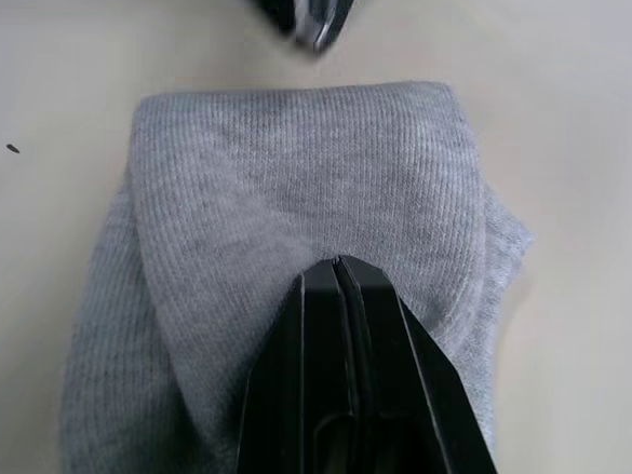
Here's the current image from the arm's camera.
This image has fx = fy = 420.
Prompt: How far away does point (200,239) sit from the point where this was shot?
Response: 9 cm.

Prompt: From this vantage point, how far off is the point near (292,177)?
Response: 10 cm.

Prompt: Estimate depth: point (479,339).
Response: 10 cm.

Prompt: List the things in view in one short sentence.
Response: A grey ribbed cloth, black gripper parts at the top and bottom edges, and a pale surface with a small dark mark are in view.

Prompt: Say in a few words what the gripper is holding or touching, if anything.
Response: Possibly touching the grey fabric

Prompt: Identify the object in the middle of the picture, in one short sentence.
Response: It is a folded piece of grey ribbed fabric.

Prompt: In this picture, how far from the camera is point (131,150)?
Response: 9 cm.

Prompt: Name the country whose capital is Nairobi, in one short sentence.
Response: Nairobi is the capital of Kenya.

